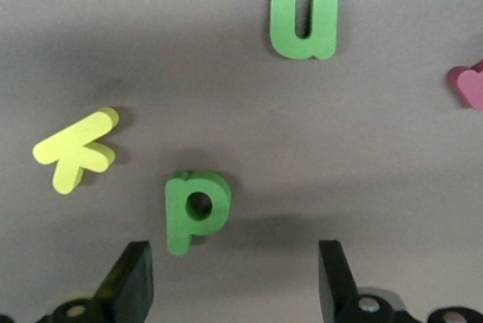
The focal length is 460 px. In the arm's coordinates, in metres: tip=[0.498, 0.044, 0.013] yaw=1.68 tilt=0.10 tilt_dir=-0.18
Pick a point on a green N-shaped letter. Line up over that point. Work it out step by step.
Green N-shaped letter: at (318, 44)
Spot straight below the gripper: (238, 232)
Error right in the picture ~ 0.030 m
Error up in the picture ~ 0.076 m
Picture right, in the arm's axes = (cos(yaw), sin(yaw)) = (cos(1.68), sin(1.68)) = (-0.109, 0.994)
Picture up, in the arm's axes = (-sin(yaw), cos(yaw)) = (-0.994, -0.109)
Move = error right * picture right + error up * picture up = 0.030 * (-0.109, 0.994) + 0.076 * (-0.994, -0.109) = (-0.079, 0.022) m
Goal = tip + move = (0.498, 0.044) + (-0.079, 0.022) = (0.419, 0.066) m
Distance to move = sqrt((-0.079)**2 + 0.022**2) = 0.082 m
Lined up already (within 0.02 m)? 0.082 >= 0.02, so no
